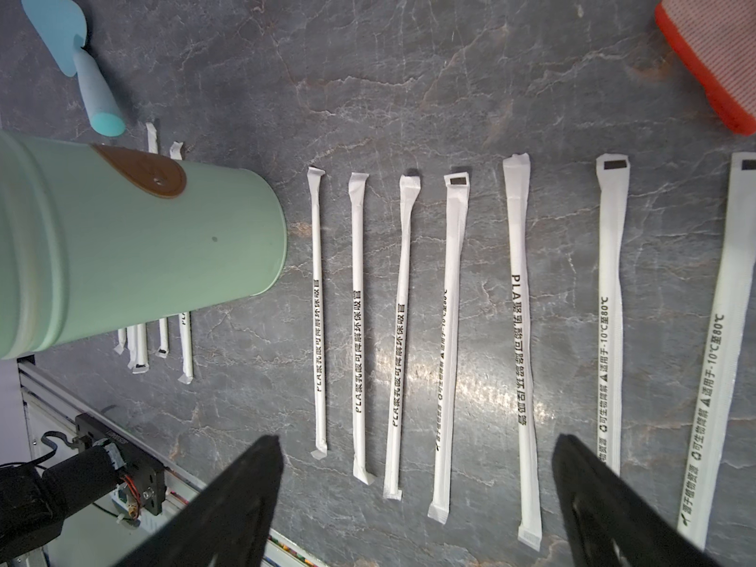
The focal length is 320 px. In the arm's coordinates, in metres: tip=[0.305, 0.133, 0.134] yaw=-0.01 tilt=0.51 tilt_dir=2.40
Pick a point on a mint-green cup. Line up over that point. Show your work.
Mint-green cup: at (85, 256)
Going straight down, the gripper lands at: (488, 335)
Offset right in the picture: about -0.172 m
Offset up in the picture: about 0.051 m
Picture right, in the arm's axes = (cos(yaw), sin(yaw)) = (cos(-0.01), sin(-0.01)) = (1.000, -0.010)
Picture up, in the arm's axes = (-sin(yaw), cos(yaw)) = (0.010, 1.000)
Move = offset right * picture right + offset up * picture up = -0.172 * (1.000, -0.010) + 0.051 * (0.010, 1.000) = (-0.171, 0.053) m
New position = tip + move = (0.305, 0.133) + (-0.171, 0.053) = (0.134, 0.186) m
Length of the move = sqrt((-0.171)^2 + 0.053^2) = 0.179 m
Lined up to begin with (within 0.02 m)? 0.179 >= 0.02, so no
